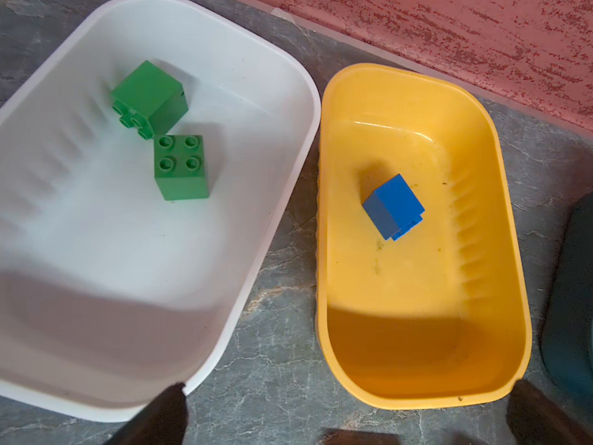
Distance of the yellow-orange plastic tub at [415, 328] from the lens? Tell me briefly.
The distance between the lens and the yellow-orange plastic tub at [415, 328] is 27.2 cm.
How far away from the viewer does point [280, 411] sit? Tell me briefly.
From the viewpoint of this photo, point [280, 411] is 24.5 cm away.
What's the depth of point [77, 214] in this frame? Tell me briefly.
Relative to the camera, point [77, 214] sits at a depth of 26.2 cm.
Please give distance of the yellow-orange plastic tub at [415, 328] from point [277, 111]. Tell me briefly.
The 3D distance between the yellow-orange plastic tub at [415, 328] and point [277, 111] comes to 21.6 cm.
